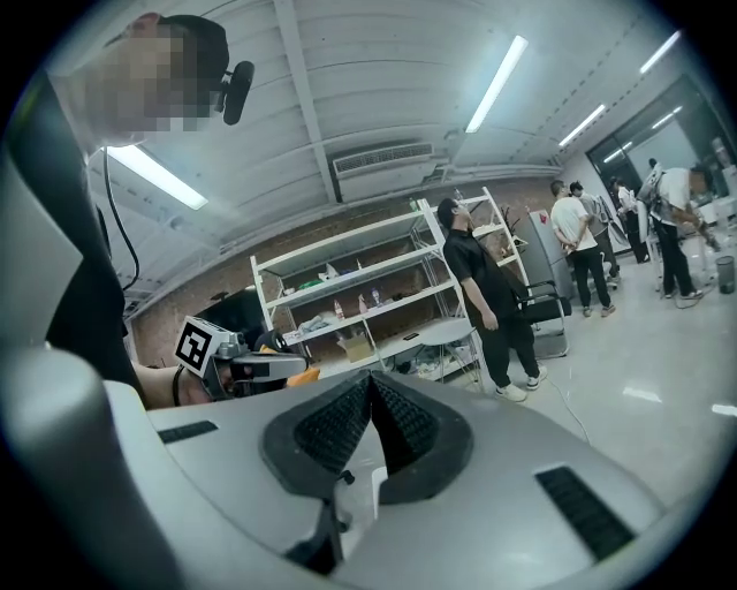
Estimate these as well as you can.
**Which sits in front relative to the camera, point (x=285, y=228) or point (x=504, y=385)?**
Point (x=504, y=385)

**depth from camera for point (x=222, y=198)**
165 centimeters

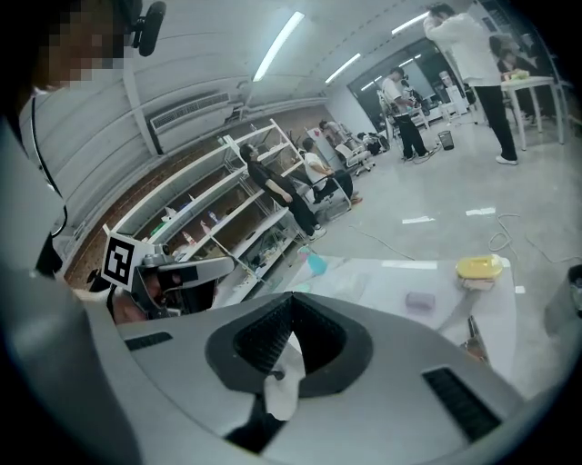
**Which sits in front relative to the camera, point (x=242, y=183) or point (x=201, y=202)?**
Point (x=201, y=202)

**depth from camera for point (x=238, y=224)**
232 centimeters

